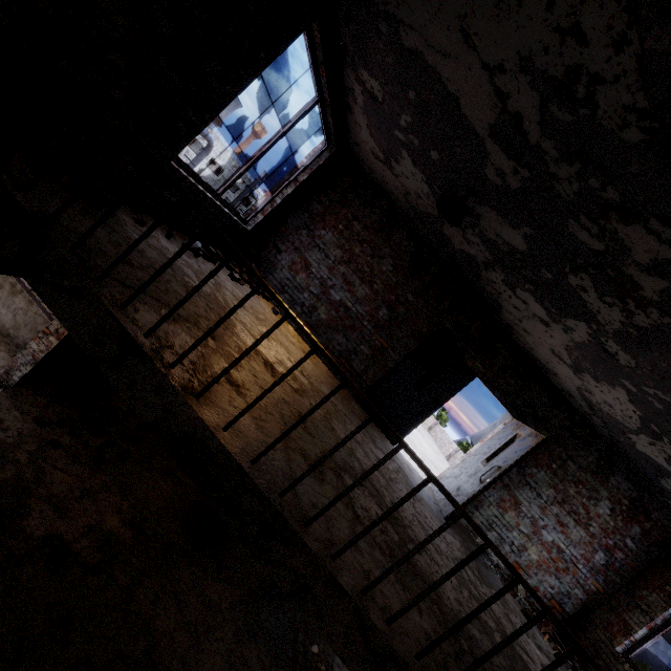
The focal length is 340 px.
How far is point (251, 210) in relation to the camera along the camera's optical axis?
250 inches

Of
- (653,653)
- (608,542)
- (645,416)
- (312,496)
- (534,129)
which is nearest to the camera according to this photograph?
(312,496)

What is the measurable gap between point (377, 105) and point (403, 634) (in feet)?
18.0

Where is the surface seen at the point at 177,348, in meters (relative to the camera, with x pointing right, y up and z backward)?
(-1.12, -0.09, -2.38)

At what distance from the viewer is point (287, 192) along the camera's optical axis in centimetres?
628

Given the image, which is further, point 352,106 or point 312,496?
point 352,106

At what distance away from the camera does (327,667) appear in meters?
6.17

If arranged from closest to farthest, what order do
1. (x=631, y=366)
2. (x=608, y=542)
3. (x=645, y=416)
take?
1. (x=631, y=366)
2. (x=645, y=416)
3. (x=608, y=542)

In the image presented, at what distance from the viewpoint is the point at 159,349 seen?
2.18 metres

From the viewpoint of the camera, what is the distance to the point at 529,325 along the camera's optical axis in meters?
5.58

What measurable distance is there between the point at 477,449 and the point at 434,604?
4.37 meters

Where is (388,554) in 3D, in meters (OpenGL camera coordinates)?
(0.44, -1.82, -2.80)

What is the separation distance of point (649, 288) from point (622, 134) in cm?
147

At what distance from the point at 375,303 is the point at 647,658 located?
114 metres

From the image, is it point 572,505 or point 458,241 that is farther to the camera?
point 572,505

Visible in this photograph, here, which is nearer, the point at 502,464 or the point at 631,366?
the point at 631,366

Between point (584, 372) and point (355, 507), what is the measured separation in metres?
4.41

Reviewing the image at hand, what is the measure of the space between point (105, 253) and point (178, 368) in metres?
1.14

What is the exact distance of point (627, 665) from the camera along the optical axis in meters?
5.65

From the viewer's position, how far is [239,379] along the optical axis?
2.89 metres

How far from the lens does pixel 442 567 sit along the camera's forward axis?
12.2 ft

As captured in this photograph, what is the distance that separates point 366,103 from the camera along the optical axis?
4.70m

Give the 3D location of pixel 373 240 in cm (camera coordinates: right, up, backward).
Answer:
(78, 194, -686)
